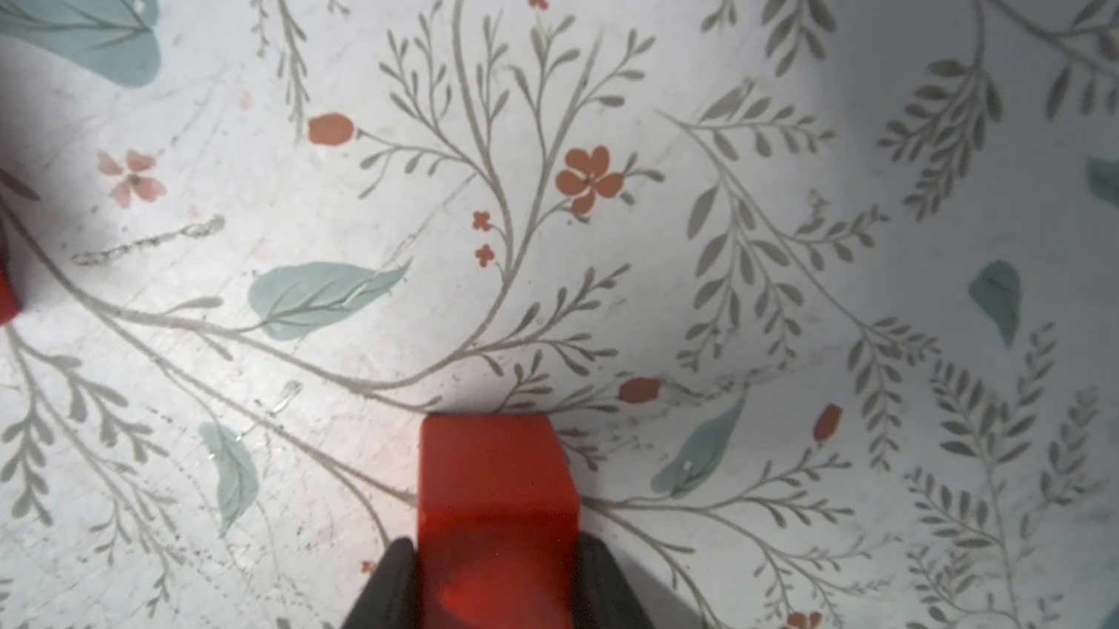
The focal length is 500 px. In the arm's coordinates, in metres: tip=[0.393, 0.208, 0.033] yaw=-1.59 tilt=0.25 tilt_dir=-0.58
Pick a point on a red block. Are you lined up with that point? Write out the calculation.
Red block: at (494, 471)
Going straight down, the gripper lands at: (503, 568)
Error right in the picture ~ -0.001 m
Error up in the picture ~ 0.018 m
Picture right, in the arm's axes = (cos(yaw), sin(yaw)) = (cos(-1.59), sin(-1.59)) = (-0.019, -1.000)
Picture up, in the arm's axes = (-sin(yaw), cos(yaw)) = (1.000, -0.019)
Move = error right * picture right + error up * picture up = -0.001 * (-0.019, -1.000) + 0.018 * (1.000, -0.019) = (0.018, 0.001) m
Target = tip + move = (0.393, 0.208) + (0.018, 0.001) = (0.411, 0.209) m
Distance to move = sqrt(0.018**2 + 0.001**2) = 0.018 m
Lined up (within 0.02 m)? 0.018 < 0.02, so yes
